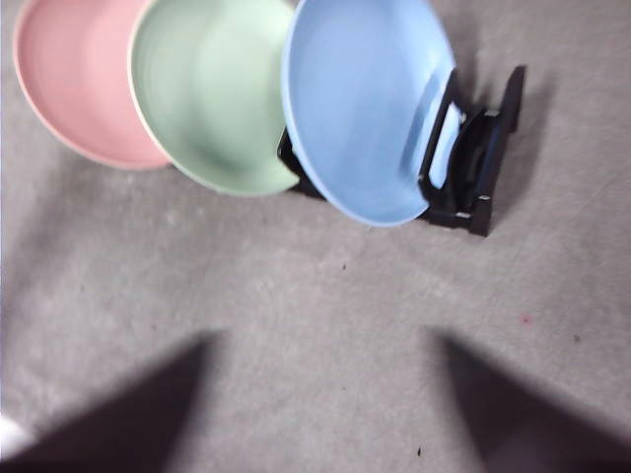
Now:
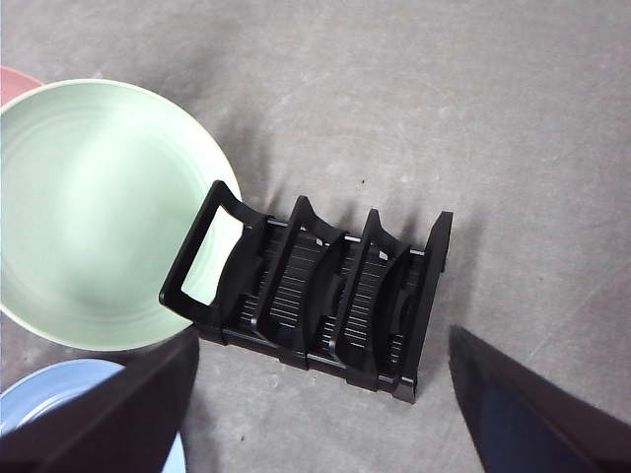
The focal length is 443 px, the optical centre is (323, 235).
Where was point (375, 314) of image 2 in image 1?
[453, 161]
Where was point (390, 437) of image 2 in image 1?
[466, 261]
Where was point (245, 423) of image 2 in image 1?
[345, 256]
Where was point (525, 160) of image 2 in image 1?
[596, 27]
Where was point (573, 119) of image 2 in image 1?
out of view
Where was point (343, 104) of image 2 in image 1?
out of view
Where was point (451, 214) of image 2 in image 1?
[524, 70]
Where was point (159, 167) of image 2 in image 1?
[265, 51]
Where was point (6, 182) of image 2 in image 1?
[157, 60]
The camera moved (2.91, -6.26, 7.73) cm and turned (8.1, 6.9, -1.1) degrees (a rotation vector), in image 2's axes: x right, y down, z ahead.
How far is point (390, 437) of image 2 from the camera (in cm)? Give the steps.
Same point in image 1: (466, 261)
Lens distortion: small
With the camera's turn undone = (466, 261) rotated by (-8.1, -6.9, 1.1) degrees = (410, 325)
Parallax in y = 325 − 437 = -112 px
Pixels from centre = 325 − 235 = 90 px
Depth = (focal length × move down − pixels from centre × move ahead) ÷ parallax = (443 × (-6.26) − 90 × 7.73) ÷ (-112) = (-2773.18 − 695.7) ÷ (-112) = -3468.88 ÷ (-112) = 31.0 cm
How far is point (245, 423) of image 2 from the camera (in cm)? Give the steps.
Same point in image 1: (345, 256)
Lens distortion: small
With the camera's turn undone = (345, 256) rotated by (-8.1, -6.9, 1.1) degrees = (290, 320)
Parallax in y = 320 − 423 = -103 px
Pixels from centre = 320 − 235 = 85 px
Depth = (focal length × move down − pixels from centre × move ahead) ÷ parallax = (443 × (-6.26) − 85 × 7.73) ÷ (-103) = (-2773.18 − 657.05) ÷ (-103) = -3430.23 ÷ (-103) = 33.3 cm
